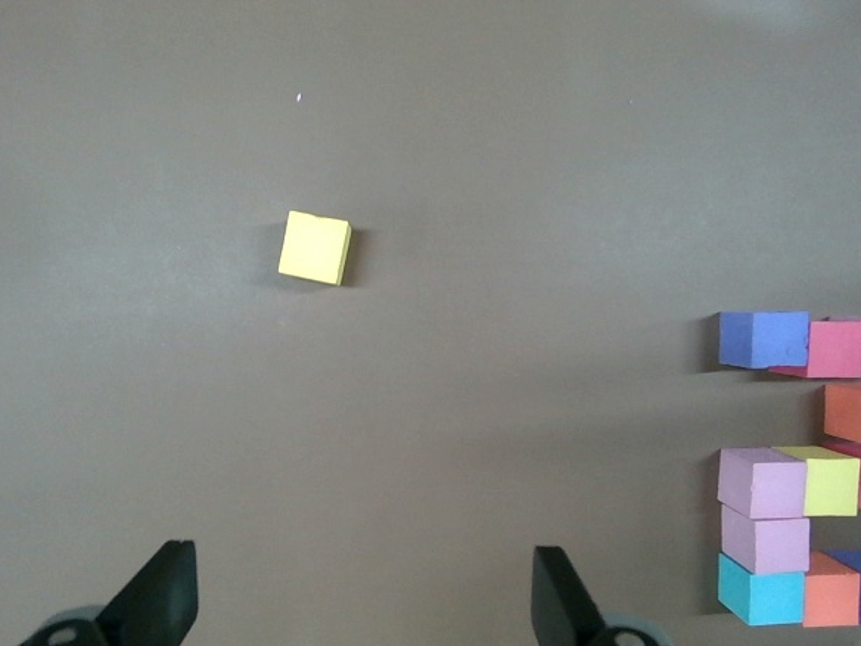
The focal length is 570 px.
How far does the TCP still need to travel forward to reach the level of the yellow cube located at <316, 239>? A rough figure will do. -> 42 centimeters
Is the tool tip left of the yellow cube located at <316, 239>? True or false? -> false
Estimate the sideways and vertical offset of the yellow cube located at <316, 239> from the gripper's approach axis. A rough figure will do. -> 7 centimeters to the left, 15 centimeters up
